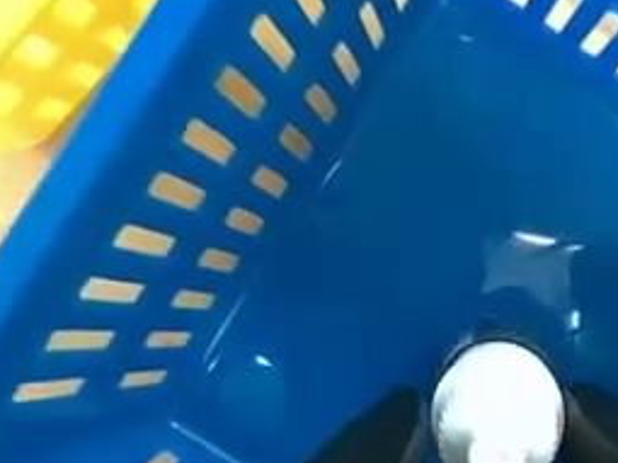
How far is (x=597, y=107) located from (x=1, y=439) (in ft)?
0.335

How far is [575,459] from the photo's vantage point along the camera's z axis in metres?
0.093

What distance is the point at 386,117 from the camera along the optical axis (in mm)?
134

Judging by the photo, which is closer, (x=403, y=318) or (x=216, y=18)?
(x=216, y=18)

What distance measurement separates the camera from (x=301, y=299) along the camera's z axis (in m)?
0.135

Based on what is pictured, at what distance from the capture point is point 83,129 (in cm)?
8.0

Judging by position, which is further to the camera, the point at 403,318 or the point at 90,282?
the point at 403,318

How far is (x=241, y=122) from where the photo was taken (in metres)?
0.101

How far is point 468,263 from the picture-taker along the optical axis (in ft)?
0.436

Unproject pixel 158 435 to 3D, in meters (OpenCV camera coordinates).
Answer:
(-0.024, 0.034, 0.133)

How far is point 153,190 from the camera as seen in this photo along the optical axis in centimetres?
9.1

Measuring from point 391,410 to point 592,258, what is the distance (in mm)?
57

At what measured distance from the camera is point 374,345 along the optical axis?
13.4cm

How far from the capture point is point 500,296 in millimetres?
132

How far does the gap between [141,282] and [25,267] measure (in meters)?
0.024

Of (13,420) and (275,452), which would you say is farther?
(275,452)

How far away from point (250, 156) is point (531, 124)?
0.052m

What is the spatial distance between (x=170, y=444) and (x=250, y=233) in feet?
0.126

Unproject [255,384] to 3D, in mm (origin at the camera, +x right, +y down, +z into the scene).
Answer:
(-9, 26, 135)

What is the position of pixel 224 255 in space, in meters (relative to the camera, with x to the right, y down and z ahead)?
(-0.012, 0.004, 0.121)

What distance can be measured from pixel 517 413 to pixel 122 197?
0.156 ft
